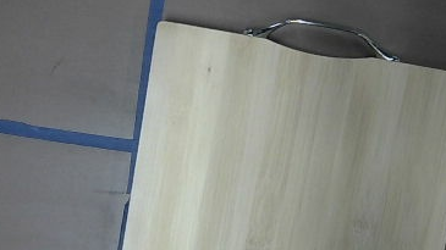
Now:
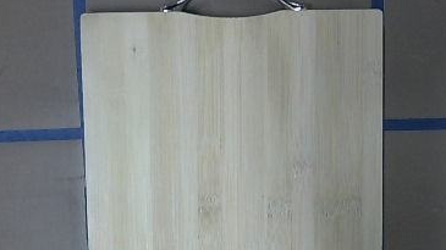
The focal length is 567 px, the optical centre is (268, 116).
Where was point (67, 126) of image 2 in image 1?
[119, 135]
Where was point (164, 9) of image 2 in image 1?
[248, 32]
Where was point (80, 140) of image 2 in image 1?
[129, 154]
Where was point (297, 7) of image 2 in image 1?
[390, 58]
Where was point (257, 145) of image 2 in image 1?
[320, 195]
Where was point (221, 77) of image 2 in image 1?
[296, 116]
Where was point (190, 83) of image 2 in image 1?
[261, 117]
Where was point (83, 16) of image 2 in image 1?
[161, 24]
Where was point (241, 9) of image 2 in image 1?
[329, 47]
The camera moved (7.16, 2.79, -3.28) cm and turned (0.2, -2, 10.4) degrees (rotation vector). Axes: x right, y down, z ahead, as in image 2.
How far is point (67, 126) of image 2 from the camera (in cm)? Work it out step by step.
Same point in image 1: (119, 135)
Lens distortion: small
Corrected for the turn = (119, 135) rotated by (-0.2, 2, -10.4) degrees = (146, 161)
Parallax in x = 146 − 67 = 79 px
Pixels from centre = 146 − 268 = -122 px
Depth = (focal length × move right − pixels from centre × move ahead) / parallax = (567 × 7.16 − (-122) × (-3.28)) / 79 = (4059.72 − 400.16) / 79 = 3659.56 / 79 = 46.3 cm
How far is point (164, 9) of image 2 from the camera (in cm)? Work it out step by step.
Same point in image 1: (248, 32)
Lens distortion: small
Corrected for the turn = (248, 32) rotated by (-0.2, 2, -10.4) degrees = (253, 37)
Parallax in x = 253 − 164 = 89 px
Pixels from centre = 253 − 268 = -15 px
Depth = (focal length × move right − pixels from centre × move ahead) / parallax = (567 × 7.16 − (-15) × (-3.28)) / 89 = (4059.72 − 49.2) / 89 = 4010.52 / 89 = 45.1 cm
